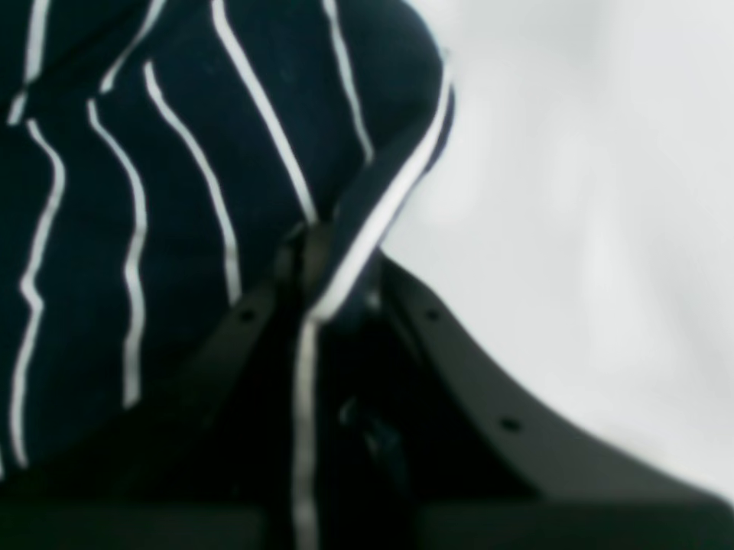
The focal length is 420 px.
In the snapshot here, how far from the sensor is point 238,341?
7.5 cm

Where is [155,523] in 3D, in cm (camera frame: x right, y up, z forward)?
(-1.9, -2.2, 3.6)

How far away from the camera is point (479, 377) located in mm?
69

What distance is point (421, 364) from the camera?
7.5 centimetres

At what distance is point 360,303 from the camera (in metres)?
0.096

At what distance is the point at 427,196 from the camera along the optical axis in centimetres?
13.0

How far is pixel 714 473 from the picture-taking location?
11.2cm

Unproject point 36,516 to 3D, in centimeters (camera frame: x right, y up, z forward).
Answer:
(-3.0, -2.2, 3.5)

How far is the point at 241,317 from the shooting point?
3.28 inches

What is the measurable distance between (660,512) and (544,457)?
15mm

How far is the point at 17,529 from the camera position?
0.034 m

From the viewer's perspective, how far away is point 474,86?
0.130m

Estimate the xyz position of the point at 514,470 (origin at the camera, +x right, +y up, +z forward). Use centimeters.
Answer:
(1.8, -2.4, 5.2)
